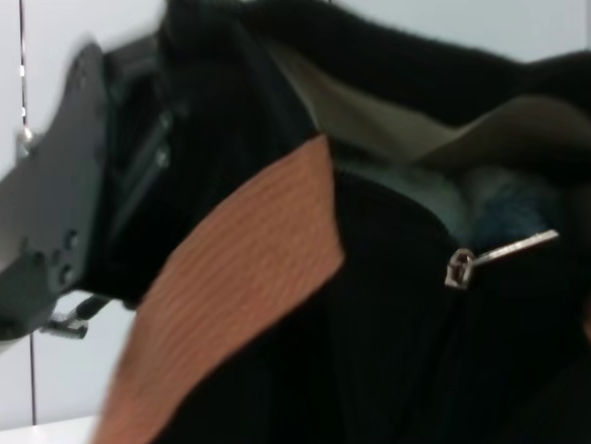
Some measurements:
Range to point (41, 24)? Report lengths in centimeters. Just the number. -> 73.3
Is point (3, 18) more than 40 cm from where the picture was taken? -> Yes
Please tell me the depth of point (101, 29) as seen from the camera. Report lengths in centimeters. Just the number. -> 76.4
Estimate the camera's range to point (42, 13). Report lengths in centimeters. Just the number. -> 73.3
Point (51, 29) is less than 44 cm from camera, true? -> No
